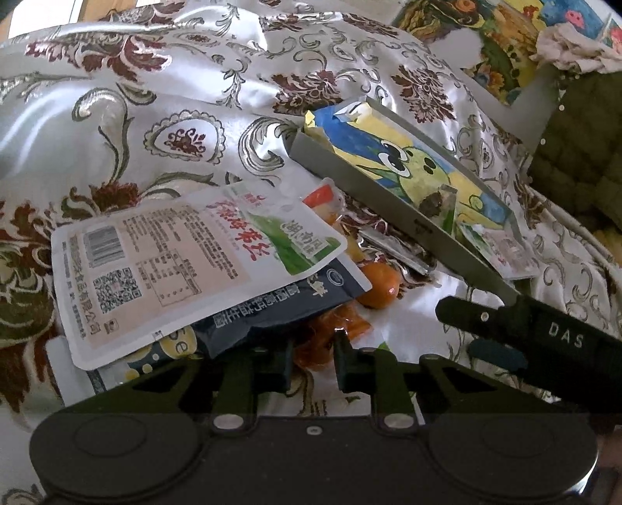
point (125, 260) depth (from camera):
11.8cm
depth of the white pouch at (187, 264):
12.9cm
depth of the orange jelly cup at (379, 286):
20.8cm
distance camera to the navy packet at (272, 311):
13.7cm
distance from camera to point (437, 262):
31.7cm
depth reading for point (182, 139):
21.4cm
camera range to point (158, 180):
16.8cm
point (490, 267) camera range:
29.3cm
